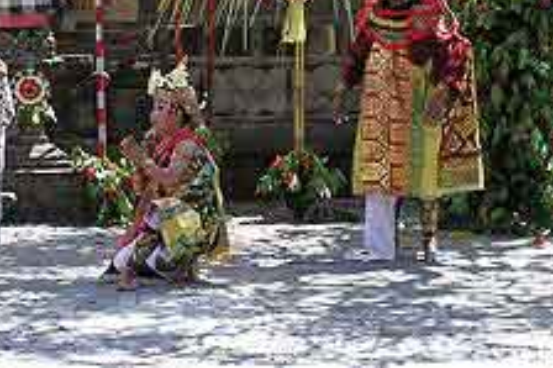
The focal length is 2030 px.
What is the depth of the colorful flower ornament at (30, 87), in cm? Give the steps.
Opposite edges: (13, 89), (48, 89)
True span ≈ 22.1 cm
Span in pixels = 48 - 13 = 35 px
Distance = focal length · true span / span in pixels = 2030 · 22.1 / 35 = 1281.8 cm
